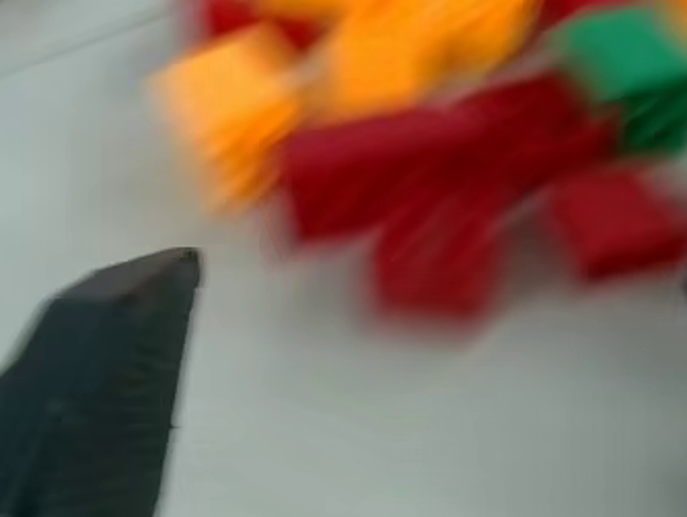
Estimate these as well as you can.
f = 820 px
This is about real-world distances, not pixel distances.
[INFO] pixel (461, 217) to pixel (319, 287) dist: 4 centimetres
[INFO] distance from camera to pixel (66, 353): 7 centimetres
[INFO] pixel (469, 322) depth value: 18 centimetres
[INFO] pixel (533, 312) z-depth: 18 centimetres
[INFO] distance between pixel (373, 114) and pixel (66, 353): 14 centimetres
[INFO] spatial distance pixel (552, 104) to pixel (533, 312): 6 centimetres
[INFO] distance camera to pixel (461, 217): 20 centimetres
